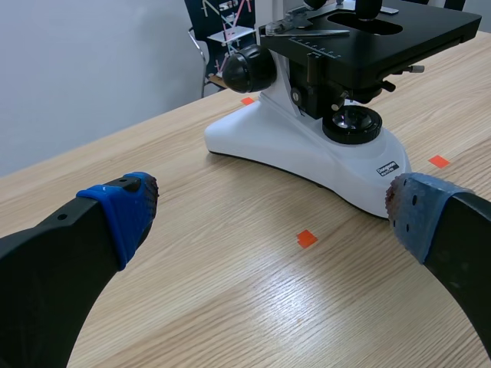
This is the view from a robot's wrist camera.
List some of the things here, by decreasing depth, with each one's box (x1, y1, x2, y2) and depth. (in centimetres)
1. black chair: [185, 0, 256, 97]; 121.8 cm
2. orange tape square: [429, 155, 450, 169]; 39.0 cm
3. orange tape square: [297, 230, 318, 249]; 33.4 cm
4. white and black microscope: [205, 0, 480, 218]; 23.8 cm

